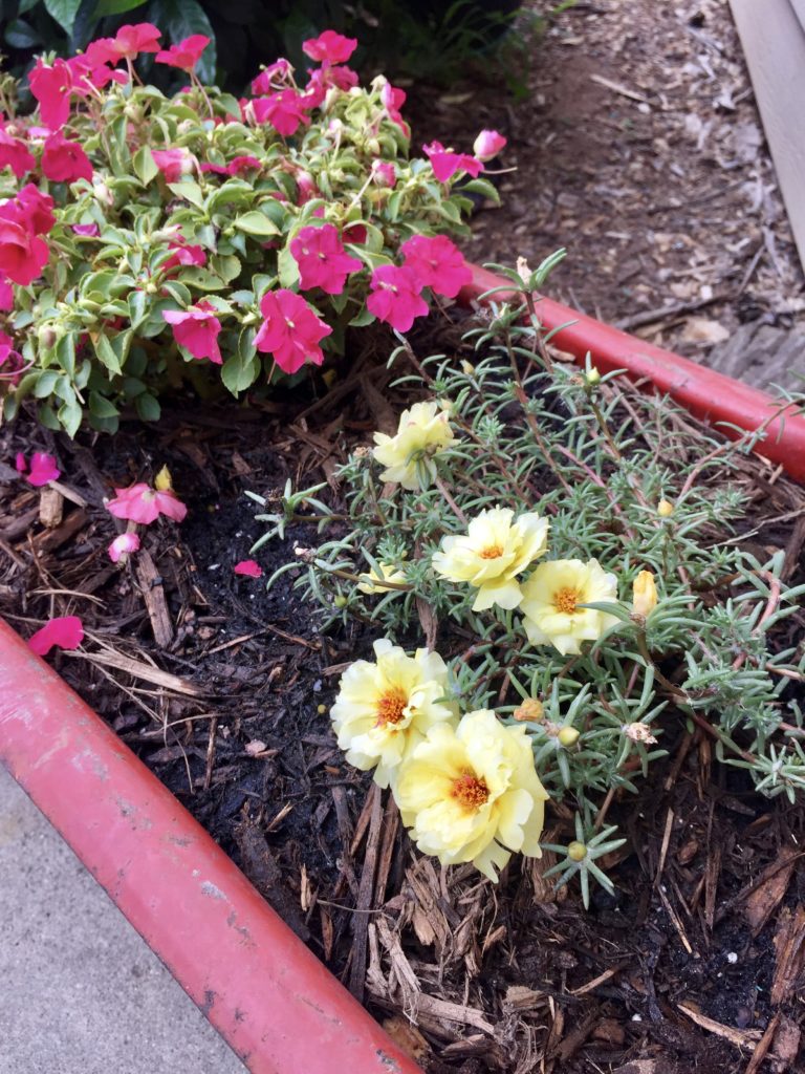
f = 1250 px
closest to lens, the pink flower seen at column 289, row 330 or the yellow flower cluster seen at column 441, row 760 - The yellow flower cluster.
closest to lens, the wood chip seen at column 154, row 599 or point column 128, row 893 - Point column 128, row 893.
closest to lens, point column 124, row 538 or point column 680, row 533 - Point column 680, row 533.
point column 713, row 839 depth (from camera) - 22.0 in.
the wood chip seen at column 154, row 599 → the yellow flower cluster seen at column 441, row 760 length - 9.3 in.
